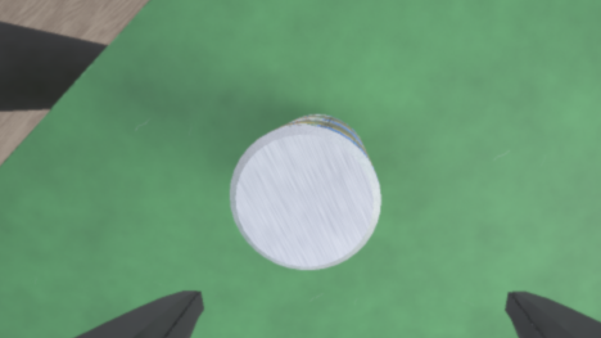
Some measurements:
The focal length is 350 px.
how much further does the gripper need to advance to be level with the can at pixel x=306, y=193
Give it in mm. 73 mm.
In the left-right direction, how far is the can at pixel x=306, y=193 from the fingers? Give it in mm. 23 mm left.
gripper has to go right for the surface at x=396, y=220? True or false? True.
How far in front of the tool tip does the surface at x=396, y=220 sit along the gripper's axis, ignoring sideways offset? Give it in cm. Estimated 18.3 cm.
